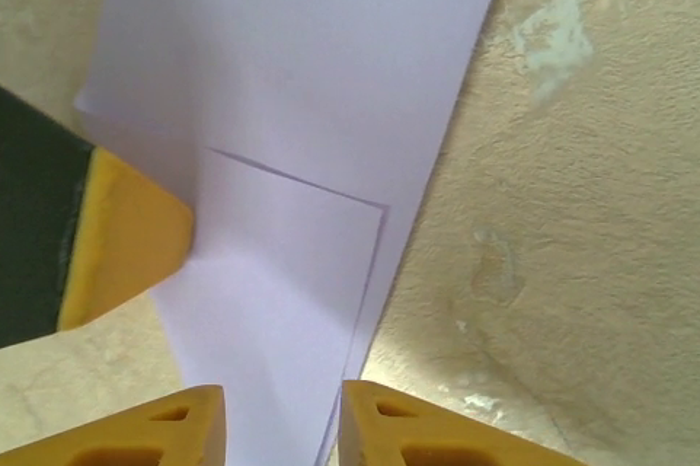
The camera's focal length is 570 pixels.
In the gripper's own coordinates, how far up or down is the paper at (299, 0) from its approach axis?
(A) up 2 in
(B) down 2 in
A
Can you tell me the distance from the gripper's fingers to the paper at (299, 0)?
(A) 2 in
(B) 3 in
B
